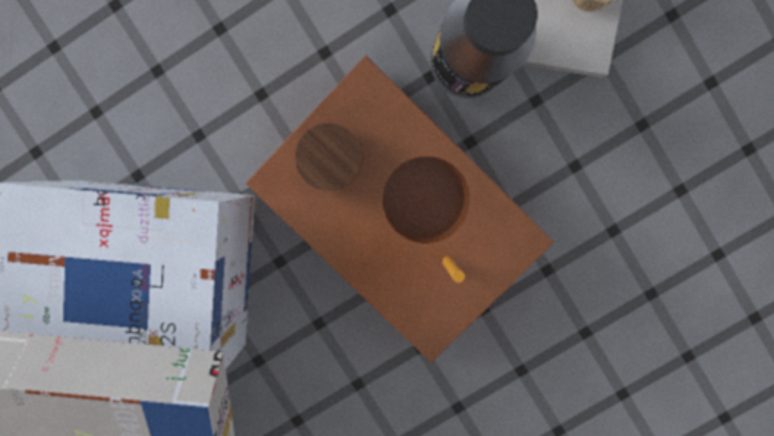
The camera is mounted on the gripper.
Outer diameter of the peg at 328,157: 3.5 centimeters
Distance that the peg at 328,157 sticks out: 1.3 centimeters
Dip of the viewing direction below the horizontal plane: 86°
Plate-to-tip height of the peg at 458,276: 5.7 centimeters
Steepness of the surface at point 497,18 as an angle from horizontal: 0°
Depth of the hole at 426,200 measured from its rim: 2.8 centimeters
